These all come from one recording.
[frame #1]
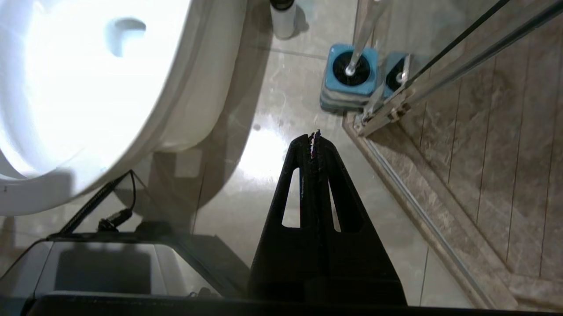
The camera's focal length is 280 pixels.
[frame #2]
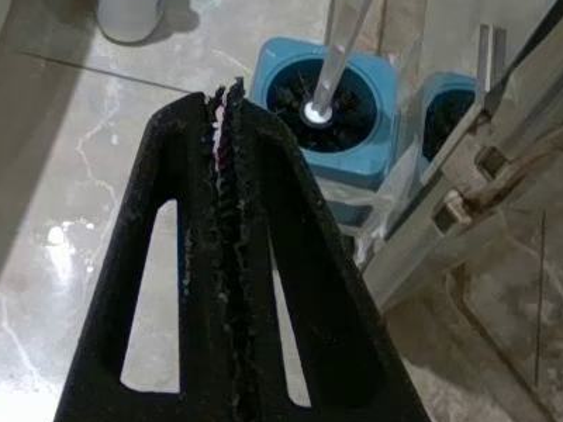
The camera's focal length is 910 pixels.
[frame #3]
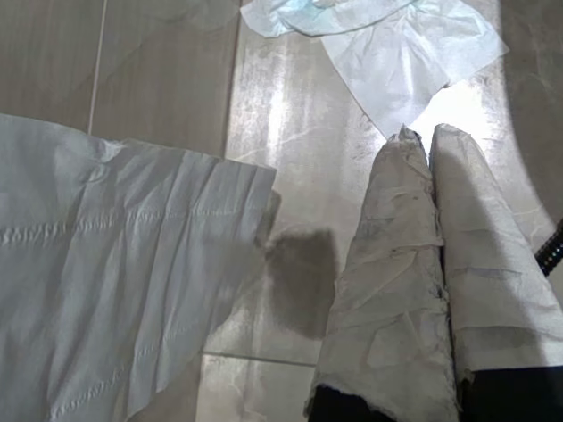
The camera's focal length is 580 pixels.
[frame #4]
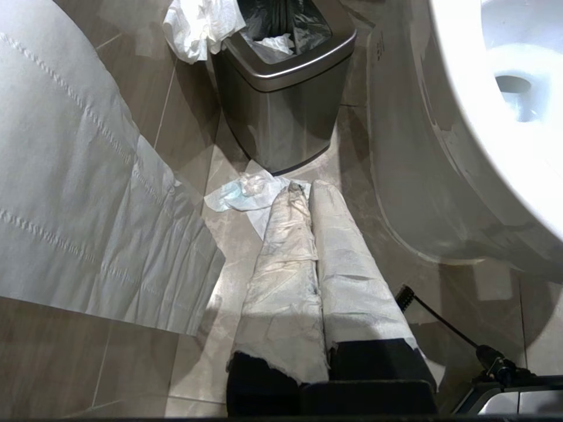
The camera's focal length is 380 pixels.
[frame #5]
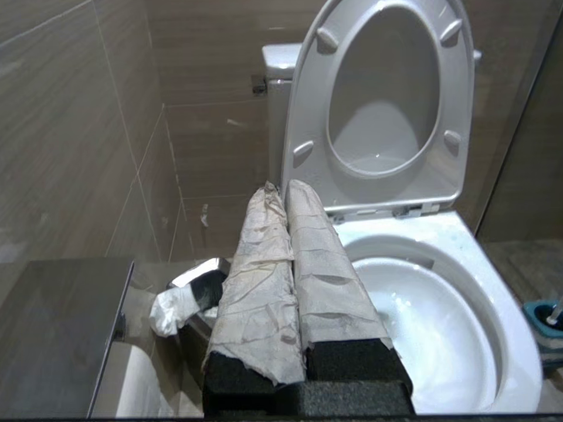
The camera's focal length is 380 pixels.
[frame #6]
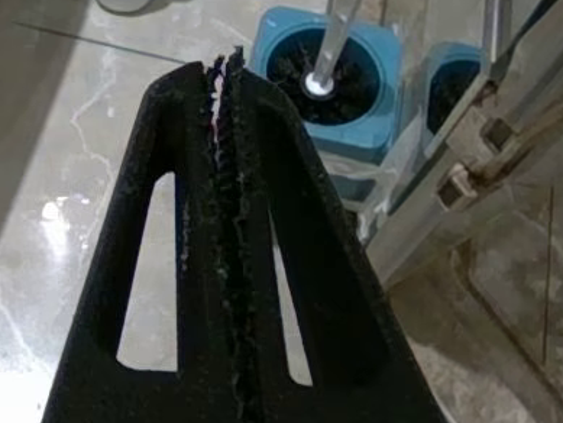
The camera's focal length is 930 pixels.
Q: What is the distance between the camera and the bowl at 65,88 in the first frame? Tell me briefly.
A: That's 49.5 cm.
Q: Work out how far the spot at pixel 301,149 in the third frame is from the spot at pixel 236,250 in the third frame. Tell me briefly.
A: I'd say 31.9 cm.
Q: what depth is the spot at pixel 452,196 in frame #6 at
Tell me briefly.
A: Looks like 52.2 cm.
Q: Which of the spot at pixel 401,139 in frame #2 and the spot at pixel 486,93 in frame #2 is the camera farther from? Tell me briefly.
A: That would be the spot at pixel 401,139 in frame #2.
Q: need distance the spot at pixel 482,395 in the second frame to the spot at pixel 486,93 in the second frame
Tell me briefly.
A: approx 31.7 cm
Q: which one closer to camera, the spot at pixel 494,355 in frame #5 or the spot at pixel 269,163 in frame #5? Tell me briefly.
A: The spot at pixel 494,355 in frame #5 is in front.
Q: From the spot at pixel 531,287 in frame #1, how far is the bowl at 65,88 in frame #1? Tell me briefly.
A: roughly 108.4 cm
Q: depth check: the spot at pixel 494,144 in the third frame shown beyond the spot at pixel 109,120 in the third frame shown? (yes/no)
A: yes
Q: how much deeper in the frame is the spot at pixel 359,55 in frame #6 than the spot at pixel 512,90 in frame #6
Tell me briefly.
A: Around 20.8 cm, I think.
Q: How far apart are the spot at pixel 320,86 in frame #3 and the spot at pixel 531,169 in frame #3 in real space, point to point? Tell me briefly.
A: Somewhere around 24.3 cm.
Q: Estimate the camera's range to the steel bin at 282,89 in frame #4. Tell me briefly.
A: The depth is 53.0 cm.
